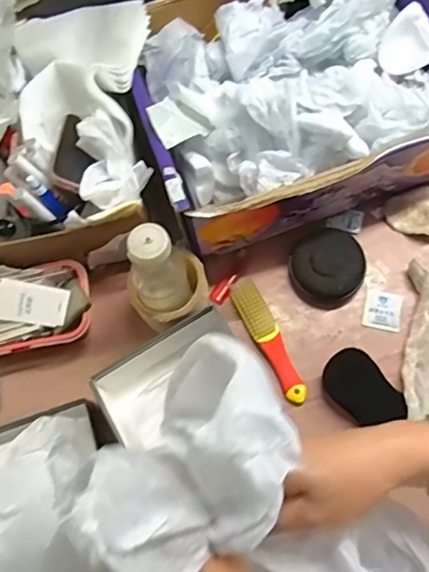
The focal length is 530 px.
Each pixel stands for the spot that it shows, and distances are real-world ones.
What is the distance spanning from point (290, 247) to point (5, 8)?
0.45 m

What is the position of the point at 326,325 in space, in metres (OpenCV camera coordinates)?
(0.140, 0.049, 0.661)

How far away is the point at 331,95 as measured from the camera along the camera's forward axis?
1.984ft

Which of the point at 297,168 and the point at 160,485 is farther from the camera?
the point at 297,168

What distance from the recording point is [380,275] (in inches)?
26.51

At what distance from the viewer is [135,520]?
0.35 metres

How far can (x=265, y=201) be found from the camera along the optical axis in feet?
1.84

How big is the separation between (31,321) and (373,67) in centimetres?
53.9

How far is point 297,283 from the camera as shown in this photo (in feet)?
2.16

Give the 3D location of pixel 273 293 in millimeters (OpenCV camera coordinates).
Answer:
(76, 9, 676)

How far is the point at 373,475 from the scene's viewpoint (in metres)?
0.36

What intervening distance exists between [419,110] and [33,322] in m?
0.50

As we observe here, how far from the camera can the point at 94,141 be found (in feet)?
2.02

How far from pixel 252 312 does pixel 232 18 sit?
1.199 ft

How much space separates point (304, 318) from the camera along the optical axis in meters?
0.66

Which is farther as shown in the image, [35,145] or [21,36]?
[21,36]

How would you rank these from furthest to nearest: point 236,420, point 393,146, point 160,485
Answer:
point 393,146 → point 160,485 → point 236,420

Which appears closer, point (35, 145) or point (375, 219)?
point (35, 145)

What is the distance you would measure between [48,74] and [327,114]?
1.267 ft

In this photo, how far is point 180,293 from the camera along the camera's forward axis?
1.965 feet

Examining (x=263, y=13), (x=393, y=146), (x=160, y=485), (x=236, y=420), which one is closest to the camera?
(x=236, y=420)

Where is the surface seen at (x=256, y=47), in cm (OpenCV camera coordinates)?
(5.3, -29.8, 64.2)

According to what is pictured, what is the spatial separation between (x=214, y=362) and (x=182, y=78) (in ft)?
1.43
